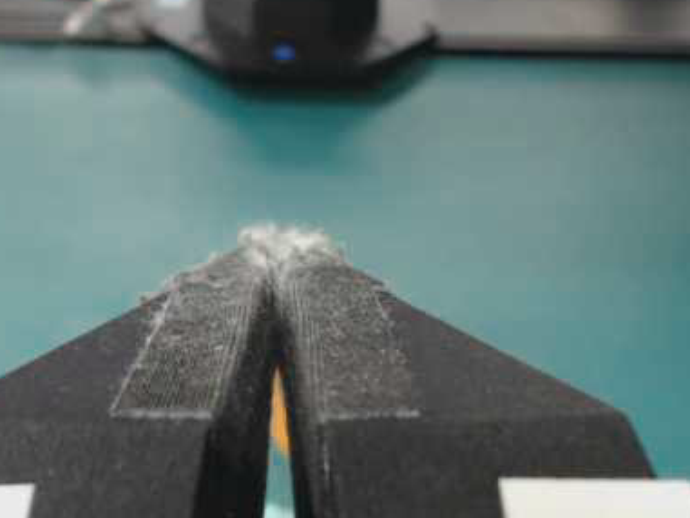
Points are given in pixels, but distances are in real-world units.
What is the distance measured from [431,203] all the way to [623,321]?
0.13m

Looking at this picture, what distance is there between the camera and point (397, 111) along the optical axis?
2.481 feet

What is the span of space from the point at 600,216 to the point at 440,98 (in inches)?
6.19

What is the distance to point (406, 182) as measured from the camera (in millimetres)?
684

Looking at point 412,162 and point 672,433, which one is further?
point 412,162

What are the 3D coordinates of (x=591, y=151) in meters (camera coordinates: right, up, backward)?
(0.150, 0.066, -0.726)

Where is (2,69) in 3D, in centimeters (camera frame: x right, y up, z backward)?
(-23.0, 12.7, -77.7)

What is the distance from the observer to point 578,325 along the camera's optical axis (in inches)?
22.93

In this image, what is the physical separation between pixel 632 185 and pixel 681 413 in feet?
0.63

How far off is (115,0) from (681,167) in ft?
1.34

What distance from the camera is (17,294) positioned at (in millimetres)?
580

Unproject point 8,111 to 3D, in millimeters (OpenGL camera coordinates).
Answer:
(-212, 93, -729)

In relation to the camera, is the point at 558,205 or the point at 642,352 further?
the point at 558,205

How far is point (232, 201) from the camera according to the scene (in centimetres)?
65.7

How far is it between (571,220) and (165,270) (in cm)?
22.7

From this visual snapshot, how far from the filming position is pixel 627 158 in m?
0.72

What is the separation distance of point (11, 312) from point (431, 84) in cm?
34.4

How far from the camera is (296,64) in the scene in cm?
75.0

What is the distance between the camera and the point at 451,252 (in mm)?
628

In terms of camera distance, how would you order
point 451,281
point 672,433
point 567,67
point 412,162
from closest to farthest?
point 672,433
point 451,281
point 412,162
point 567,67

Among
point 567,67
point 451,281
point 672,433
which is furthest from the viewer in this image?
point 567,67

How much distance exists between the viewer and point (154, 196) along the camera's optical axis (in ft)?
2.15

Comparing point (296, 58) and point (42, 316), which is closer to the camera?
point (42, 316)
